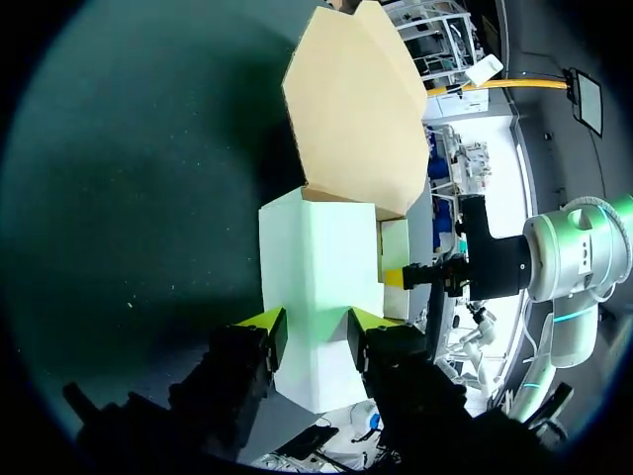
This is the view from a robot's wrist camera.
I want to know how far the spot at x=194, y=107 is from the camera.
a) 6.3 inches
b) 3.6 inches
b

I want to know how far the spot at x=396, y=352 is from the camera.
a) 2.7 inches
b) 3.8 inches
a

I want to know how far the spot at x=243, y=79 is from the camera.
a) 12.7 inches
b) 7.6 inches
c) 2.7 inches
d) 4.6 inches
d

